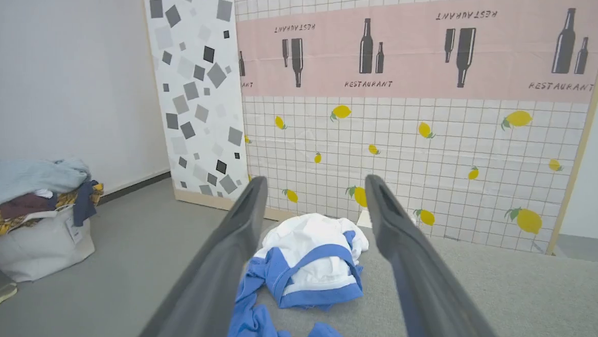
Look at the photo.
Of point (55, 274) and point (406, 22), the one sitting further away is point (55, 274).
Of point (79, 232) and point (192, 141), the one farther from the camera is point (192, 141).
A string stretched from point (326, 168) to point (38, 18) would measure 1567 mm.
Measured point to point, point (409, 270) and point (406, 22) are 983 mm apart.
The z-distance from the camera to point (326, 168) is 1127 mm.
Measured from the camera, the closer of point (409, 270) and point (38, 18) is point (409, 270).
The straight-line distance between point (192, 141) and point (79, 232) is 636 mm.
